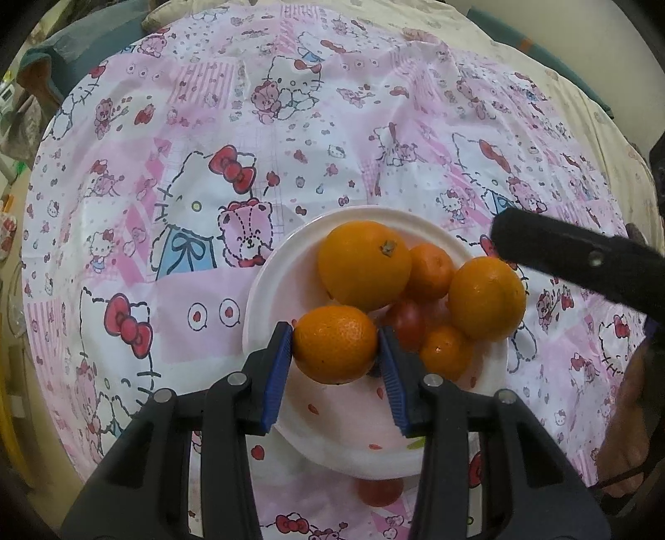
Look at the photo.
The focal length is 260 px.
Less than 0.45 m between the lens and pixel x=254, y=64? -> Yes.
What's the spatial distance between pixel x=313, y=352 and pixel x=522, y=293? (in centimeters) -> ~14.8 cm.
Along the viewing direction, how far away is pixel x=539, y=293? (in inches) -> ~7.9 in.
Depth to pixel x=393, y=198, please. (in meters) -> ~0.225 m.
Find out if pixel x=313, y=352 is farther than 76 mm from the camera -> Yes.
